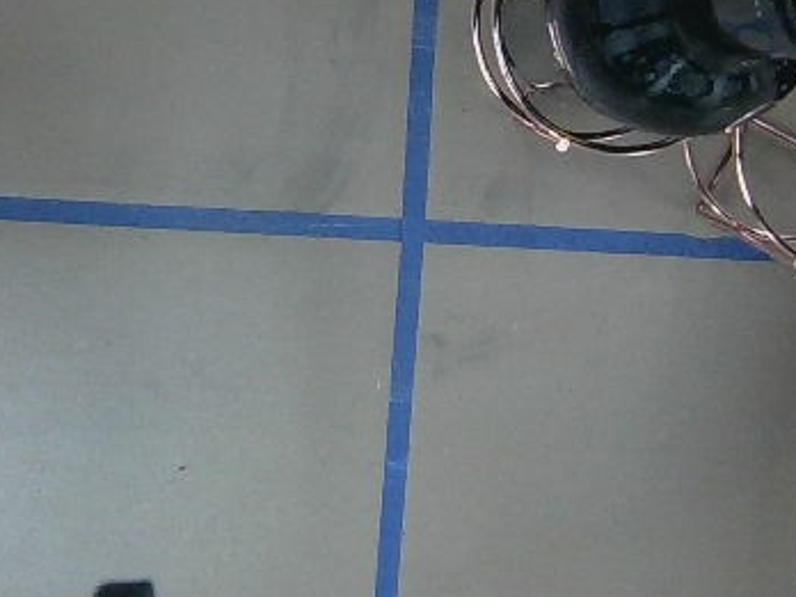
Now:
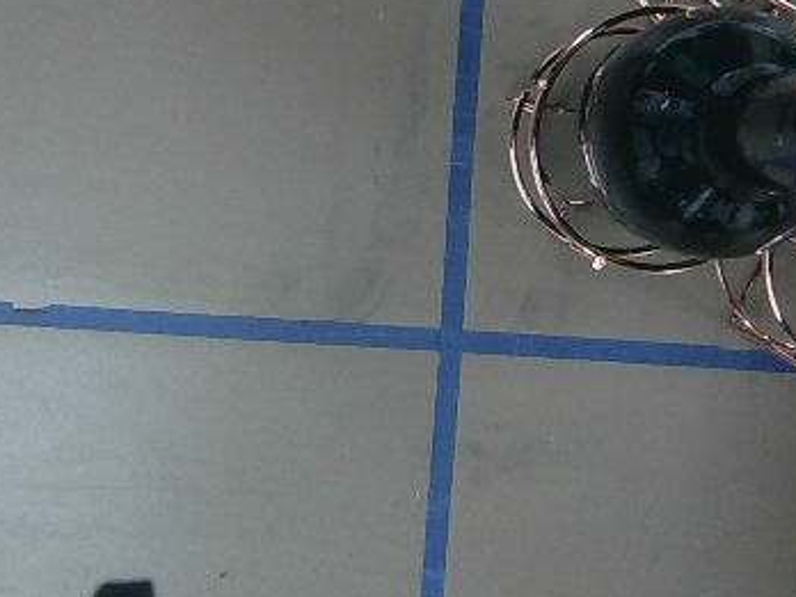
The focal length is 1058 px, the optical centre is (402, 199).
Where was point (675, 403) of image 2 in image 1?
[641, 292]
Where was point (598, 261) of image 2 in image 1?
[562, 144]
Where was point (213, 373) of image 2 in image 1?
[168, 266]
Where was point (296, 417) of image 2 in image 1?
[254, 309]
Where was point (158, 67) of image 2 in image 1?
out of view
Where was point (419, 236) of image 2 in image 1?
[380, 123]
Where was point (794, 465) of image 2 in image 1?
[759, 353]
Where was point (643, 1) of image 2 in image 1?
out of view
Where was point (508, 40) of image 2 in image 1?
out of view
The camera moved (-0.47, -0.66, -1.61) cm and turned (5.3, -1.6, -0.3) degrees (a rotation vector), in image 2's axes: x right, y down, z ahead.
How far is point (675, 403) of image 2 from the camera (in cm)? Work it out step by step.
Same point in image 1: (641, 292)
Lens distortion: small
With the camera's turn undone = (641, 292) rotated by (-5.3, 1.6, 0.3) degrees = (675, 394)
Disparity in y = 394 - 403 = -9 px, too small to triangulate
Depth by eye ≈ 46.1 cm
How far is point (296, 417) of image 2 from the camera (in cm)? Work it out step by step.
Same point in image 1: (254, 309)
Lens distortion: small
With the camera's turn undone = (254, 309) rotated by (-5.3, 1.6, 0.3) degrees = (281, 408)
Disparity in x = 281 - 296 = -15 px
Pixels from centre = 281 - 402 = -121 px
Depth = (focal length · move right - pixels from centre · move ahead) / disparity = (1058 · (-0.47) - (-121) · (-1.61)) / (-15) = (-497.26 - 194.81) / (-15) = -692.07 / (-15) = 46.1 cm
